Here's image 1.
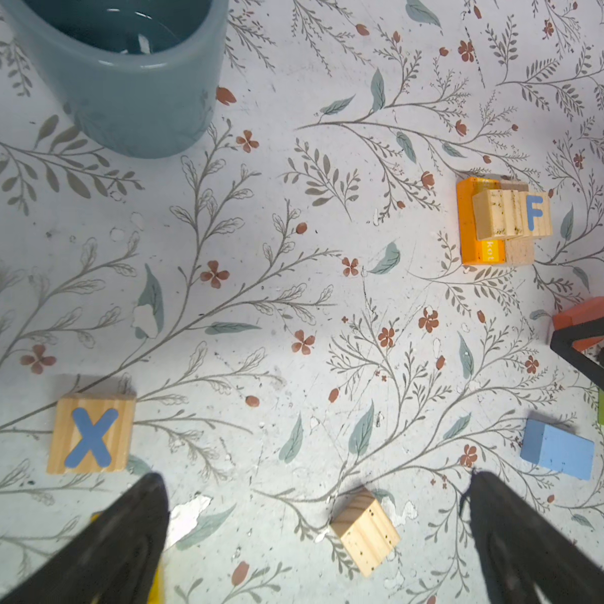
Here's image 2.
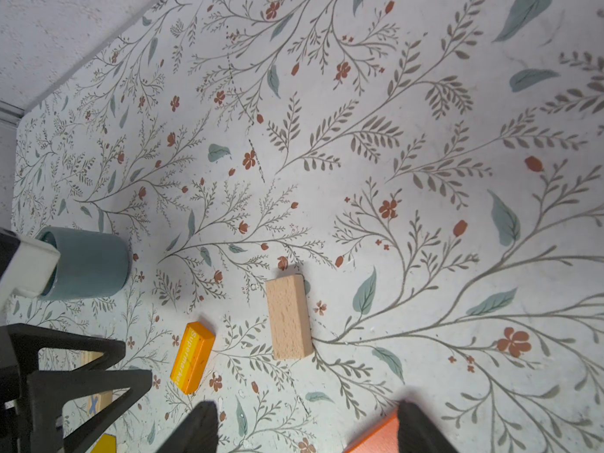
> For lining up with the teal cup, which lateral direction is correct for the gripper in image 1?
left
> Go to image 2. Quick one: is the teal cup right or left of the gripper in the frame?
left
